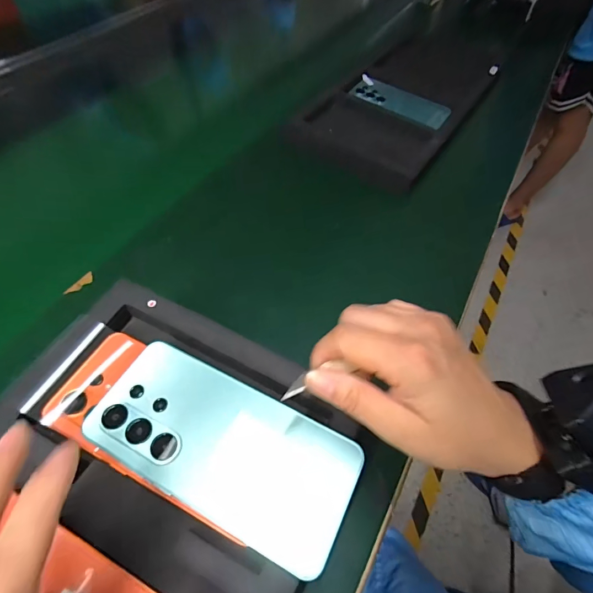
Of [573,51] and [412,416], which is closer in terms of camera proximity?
[412,416]

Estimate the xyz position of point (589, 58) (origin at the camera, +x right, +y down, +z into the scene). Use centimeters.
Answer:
(80.5, -65.4, 99.2)

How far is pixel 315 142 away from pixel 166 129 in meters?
1.370

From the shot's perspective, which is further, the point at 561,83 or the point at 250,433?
the point at 561,83

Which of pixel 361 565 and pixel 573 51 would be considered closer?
pixel 361 565

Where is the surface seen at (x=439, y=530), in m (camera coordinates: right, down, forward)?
(0.369, 0.604, 0.930)

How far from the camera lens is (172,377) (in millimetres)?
254

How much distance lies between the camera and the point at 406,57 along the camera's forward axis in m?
0.710

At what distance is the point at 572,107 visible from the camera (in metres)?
1.126

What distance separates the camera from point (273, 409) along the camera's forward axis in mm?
244

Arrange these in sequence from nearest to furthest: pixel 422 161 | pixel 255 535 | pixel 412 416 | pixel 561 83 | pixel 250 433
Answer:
pixel 412 416 < pixel 255 535 < pixel 250 433 < pixel 422 161 < pixel 561 83

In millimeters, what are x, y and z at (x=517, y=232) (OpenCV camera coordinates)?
(909, -263, 1486)

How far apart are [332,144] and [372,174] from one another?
81 mm

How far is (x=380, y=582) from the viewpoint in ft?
1.315

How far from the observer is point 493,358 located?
1225 mm

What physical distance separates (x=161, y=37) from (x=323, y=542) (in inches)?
70.10

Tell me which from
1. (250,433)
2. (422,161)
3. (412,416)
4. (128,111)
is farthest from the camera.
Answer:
(128,111)

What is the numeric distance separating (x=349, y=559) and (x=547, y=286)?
65.55 inches

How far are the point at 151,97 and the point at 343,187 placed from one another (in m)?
1.382

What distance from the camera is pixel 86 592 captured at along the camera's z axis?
7.85 inches

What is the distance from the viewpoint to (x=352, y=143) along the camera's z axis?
546mm

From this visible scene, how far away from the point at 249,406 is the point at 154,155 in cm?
173.9

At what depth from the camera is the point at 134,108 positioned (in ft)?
4.967
